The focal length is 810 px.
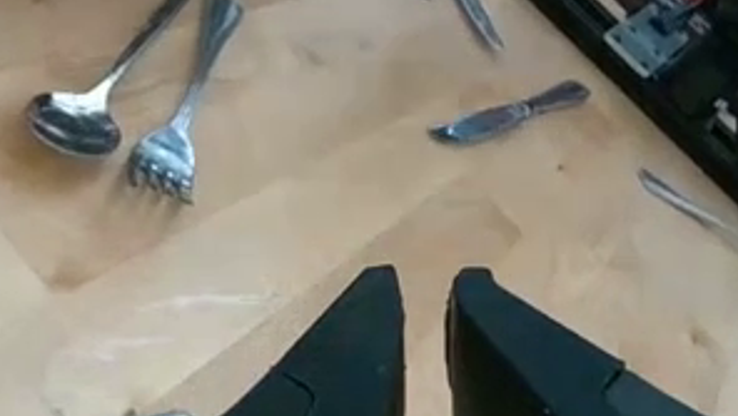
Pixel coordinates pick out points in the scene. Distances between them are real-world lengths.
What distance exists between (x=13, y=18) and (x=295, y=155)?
137mm

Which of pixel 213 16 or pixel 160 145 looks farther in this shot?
pixel 213 16

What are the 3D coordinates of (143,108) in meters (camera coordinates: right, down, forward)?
(-0.098, -0.043, 0.345)

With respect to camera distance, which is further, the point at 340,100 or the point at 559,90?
the point at 559,90

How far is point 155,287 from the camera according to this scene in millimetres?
291

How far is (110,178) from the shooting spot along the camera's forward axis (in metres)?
0.31

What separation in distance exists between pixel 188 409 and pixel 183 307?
0.131 ft

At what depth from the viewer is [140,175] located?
31.8 cm

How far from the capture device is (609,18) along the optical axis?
2.383 ft

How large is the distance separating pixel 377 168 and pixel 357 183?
21 millimetres

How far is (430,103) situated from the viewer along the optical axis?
0.49 m

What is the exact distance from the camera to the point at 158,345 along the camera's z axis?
0.28 meters

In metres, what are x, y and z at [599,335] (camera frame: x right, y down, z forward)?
(0.122, 0.067, 0.435)

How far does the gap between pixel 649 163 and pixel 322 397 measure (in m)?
0.60

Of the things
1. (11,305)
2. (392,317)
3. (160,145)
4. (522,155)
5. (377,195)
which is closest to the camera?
(392,317)

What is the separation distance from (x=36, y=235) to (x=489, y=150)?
11.48 inches

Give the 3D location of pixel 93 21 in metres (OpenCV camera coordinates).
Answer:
(-0.126, -0.086, 0.362)

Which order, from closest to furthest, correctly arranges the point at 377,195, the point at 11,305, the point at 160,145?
1. the point at 11,305
2. the point at 160,145
3. the point at 377,195

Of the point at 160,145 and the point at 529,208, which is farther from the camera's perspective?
the point at 529,208

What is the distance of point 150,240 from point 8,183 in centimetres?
5.4

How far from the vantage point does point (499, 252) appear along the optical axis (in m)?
0.43

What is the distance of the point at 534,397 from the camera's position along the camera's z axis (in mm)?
71

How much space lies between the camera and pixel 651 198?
0.59m
